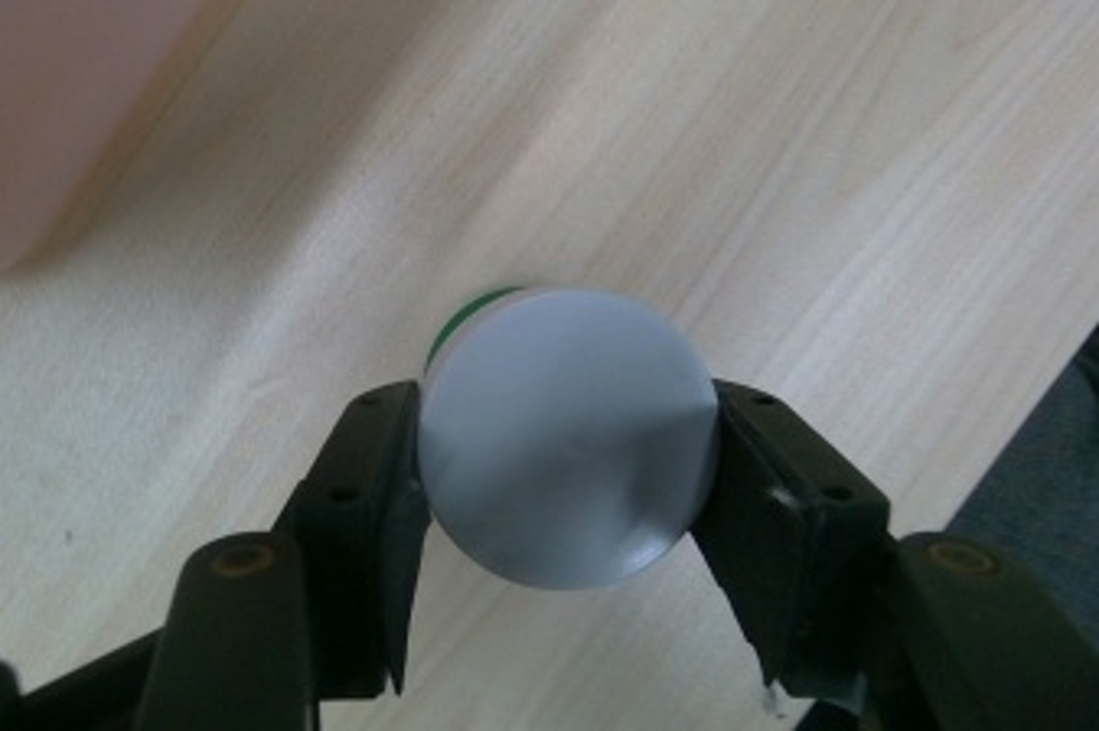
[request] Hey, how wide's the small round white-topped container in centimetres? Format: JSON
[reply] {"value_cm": 3.9}
